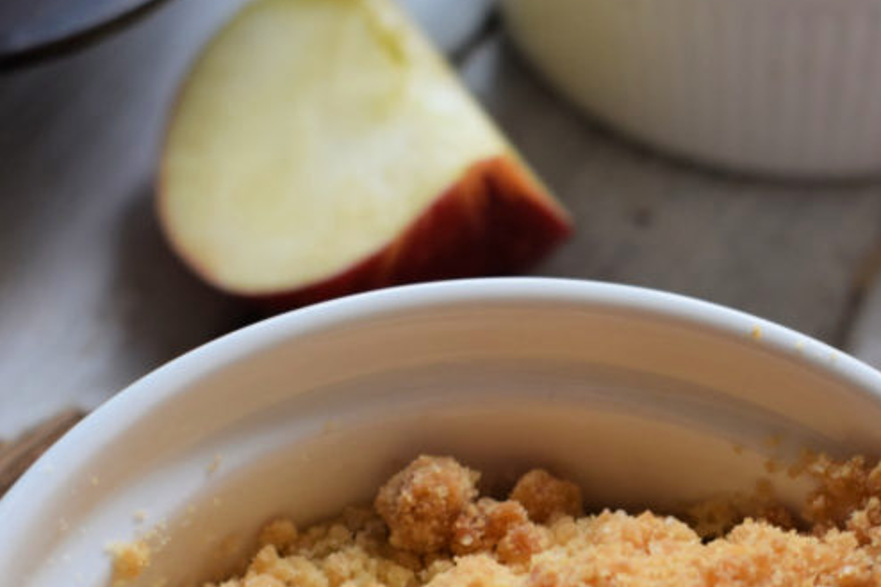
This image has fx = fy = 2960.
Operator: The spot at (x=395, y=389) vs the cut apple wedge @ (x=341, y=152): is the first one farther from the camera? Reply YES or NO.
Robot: NO
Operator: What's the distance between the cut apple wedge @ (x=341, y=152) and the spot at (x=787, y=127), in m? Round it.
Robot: 0.05m
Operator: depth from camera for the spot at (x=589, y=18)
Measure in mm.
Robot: 339mm
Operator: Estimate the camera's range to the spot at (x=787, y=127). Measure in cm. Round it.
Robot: 34cm
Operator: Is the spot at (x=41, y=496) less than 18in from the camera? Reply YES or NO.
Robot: YES
